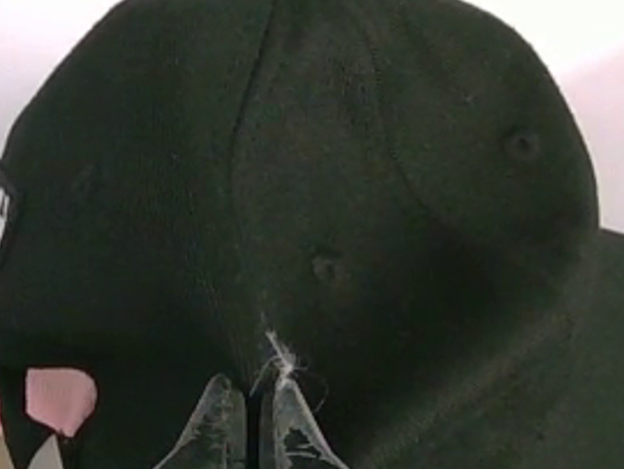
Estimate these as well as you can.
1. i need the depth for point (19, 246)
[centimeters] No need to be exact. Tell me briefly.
Roughly 17 centimeters from the viewpoint.
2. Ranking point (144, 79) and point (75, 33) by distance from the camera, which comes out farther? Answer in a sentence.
Point (75, 33), it's more distant.
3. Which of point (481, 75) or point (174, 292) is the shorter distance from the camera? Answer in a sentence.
Point (174, 292) is in front.
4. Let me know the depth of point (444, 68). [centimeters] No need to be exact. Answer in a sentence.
I'd say 19 centimeters.
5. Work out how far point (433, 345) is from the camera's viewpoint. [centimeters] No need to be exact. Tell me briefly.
Approximately 17 centimeters.
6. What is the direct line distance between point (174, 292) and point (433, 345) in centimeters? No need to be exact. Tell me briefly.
5 centimeters or so.
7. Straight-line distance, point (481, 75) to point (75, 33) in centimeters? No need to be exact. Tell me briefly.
Just about 54 centimeters.
